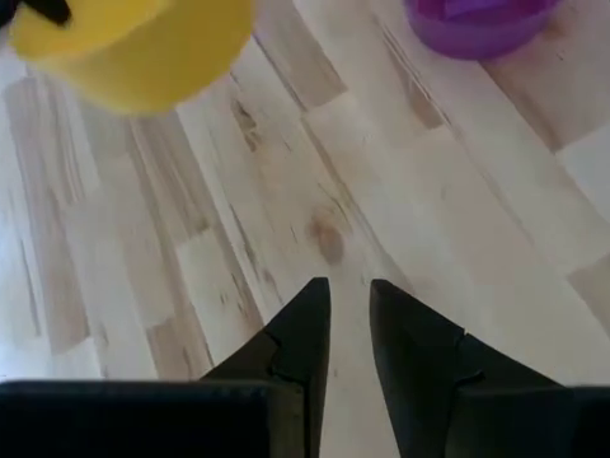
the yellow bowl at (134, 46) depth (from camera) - 16.4 centimeters.
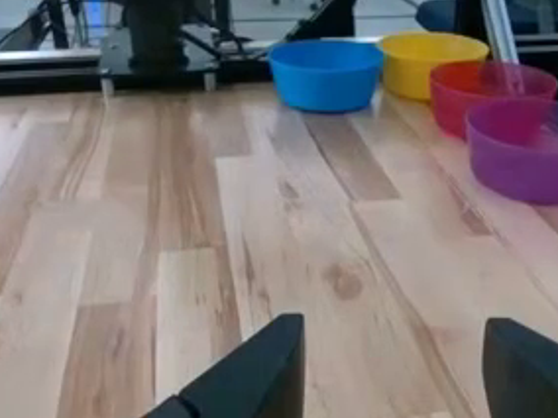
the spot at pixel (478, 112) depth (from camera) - 51.8 centimeters.
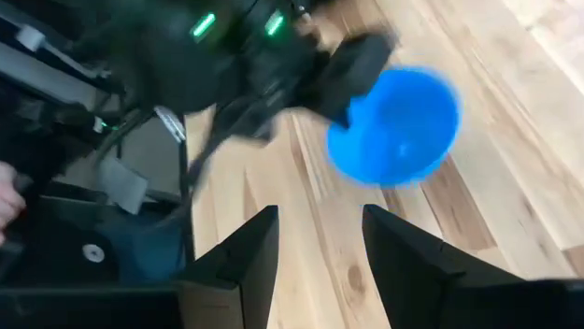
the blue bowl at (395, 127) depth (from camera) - 31.4 centimeters.
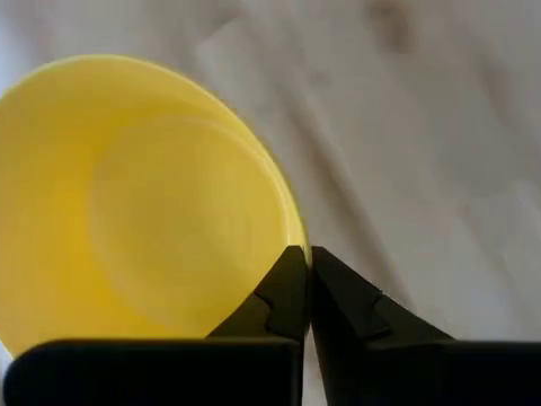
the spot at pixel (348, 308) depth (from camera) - 6.8 centimeters.
